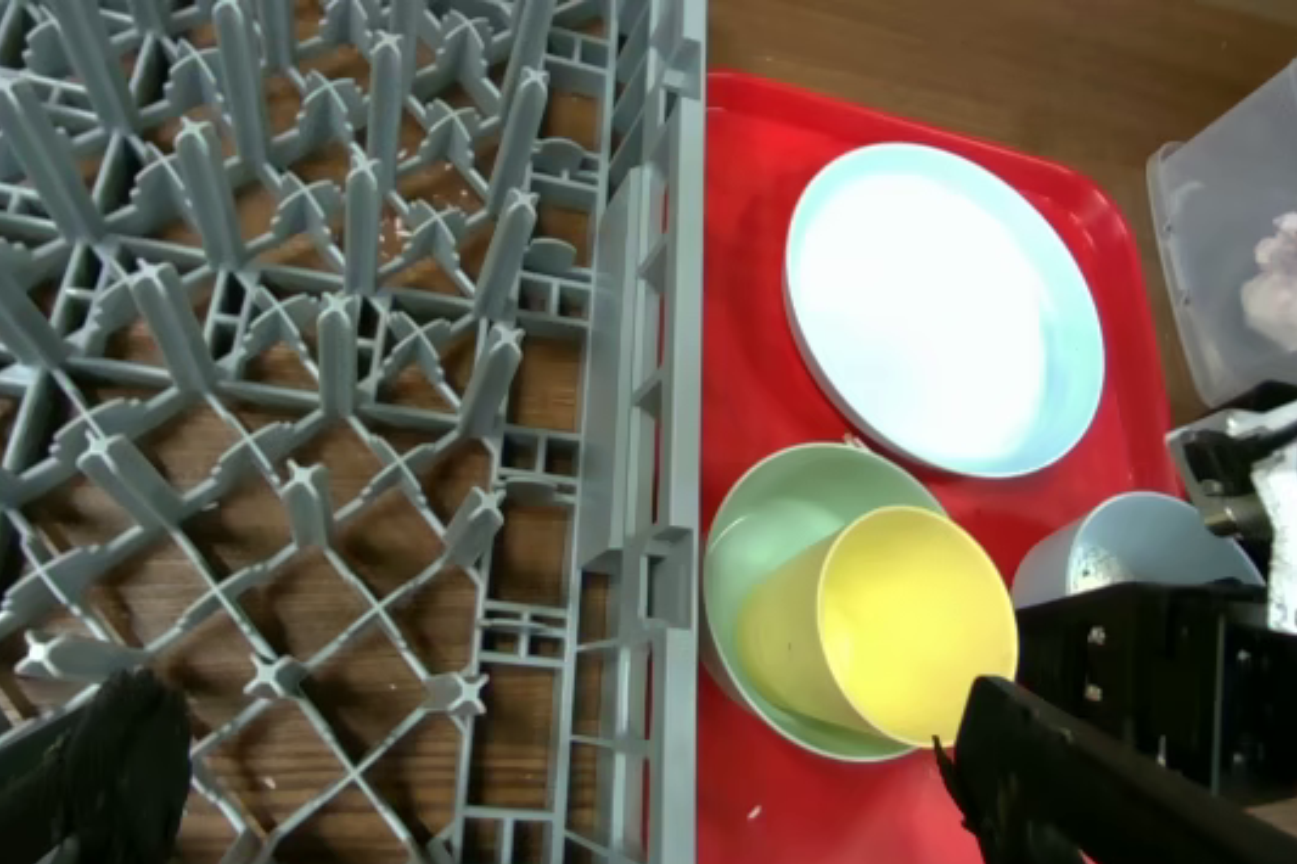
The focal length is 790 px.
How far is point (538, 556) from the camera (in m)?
0.319
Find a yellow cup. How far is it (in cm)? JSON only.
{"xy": [877, 621], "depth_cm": 30.9}
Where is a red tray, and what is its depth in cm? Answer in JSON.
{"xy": [801, 814], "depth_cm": 31.3}
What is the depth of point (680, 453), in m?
0.239
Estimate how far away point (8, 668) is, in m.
0.258
